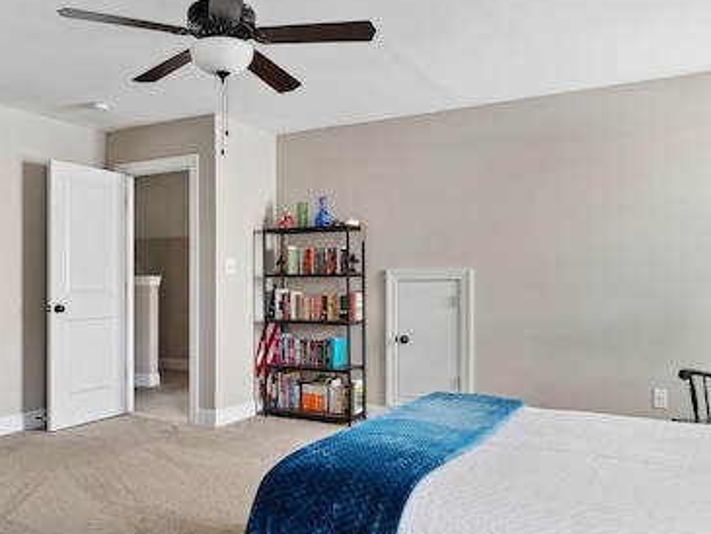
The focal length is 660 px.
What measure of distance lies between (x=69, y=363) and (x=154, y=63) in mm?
2280

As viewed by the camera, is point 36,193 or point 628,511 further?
point 36,193

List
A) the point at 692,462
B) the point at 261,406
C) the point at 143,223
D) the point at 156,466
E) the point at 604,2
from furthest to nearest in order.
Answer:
the point at 143,223 → the point at 261,406 → the point at 156,466 → the point at 604,2 → the point at 692,462

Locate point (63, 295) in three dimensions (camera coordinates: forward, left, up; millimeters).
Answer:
(4597, 2101, -204)

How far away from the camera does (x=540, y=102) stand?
453 centimetres

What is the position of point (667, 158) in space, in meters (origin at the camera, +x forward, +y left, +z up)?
(4.18, -1.88, 0.66)

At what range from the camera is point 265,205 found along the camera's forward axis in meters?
5.36

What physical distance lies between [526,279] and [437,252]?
0.66m

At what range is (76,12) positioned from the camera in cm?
231

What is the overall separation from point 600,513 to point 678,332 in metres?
3.01

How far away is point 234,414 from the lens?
192 inches

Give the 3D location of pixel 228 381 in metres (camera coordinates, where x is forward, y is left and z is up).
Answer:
(4.86, 0.95, -0.85)

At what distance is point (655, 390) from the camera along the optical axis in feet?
13.6

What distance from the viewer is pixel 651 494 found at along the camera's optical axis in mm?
1575

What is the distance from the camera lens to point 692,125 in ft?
13.5

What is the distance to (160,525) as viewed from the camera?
2.79 metres

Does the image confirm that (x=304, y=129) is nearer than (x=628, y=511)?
No

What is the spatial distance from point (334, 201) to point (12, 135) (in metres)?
2.40

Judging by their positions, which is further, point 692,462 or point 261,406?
point 261,406

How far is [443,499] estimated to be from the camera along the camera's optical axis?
1.55 meters

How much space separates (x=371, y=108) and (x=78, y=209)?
227 cm

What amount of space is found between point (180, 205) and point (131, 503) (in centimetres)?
469

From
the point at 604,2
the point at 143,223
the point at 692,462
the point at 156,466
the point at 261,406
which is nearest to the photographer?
the point at 692,462
